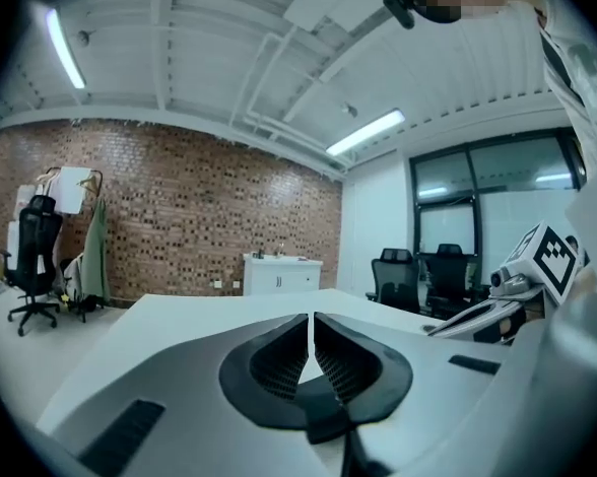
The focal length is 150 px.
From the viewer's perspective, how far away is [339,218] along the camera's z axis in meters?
2.942

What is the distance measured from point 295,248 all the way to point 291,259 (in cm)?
25.3

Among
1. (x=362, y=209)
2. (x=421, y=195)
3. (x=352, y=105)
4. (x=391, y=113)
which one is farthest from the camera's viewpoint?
(x=362, y=209)

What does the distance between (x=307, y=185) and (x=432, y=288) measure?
7.798ft

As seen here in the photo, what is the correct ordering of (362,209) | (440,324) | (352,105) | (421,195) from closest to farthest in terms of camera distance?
(440,324) < (352,105) < (421,195) < (362,209)

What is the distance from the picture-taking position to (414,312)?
1103 millimetres

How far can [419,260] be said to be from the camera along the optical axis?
185.9 centimetres

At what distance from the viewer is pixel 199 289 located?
1.734 metres

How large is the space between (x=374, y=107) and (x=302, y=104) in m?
0.933

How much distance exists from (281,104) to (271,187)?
3.901ft

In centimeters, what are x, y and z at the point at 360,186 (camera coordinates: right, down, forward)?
(113.4, -96.6, 260.3)

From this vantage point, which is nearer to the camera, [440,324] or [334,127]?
[440,324]

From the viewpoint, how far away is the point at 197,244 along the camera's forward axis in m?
1.747

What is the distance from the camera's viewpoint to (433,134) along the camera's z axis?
55.08 inches

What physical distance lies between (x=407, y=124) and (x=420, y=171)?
77.0 cm

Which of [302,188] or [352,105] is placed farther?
[302,188]

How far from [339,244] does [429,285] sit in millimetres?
1734

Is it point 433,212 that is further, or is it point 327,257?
point 327,257

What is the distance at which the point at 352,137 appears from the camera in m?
1.700

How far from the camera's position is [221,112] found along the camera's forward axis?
5.801 ft

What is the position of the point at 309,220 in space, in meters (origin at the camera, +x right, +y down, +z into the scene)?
(0.179, -0.301, 2.583)

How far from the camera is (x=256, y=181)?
7.014 ft

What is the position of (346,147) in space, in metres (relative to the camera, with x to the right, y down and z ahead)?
(0.664, -1.291, 1.923)
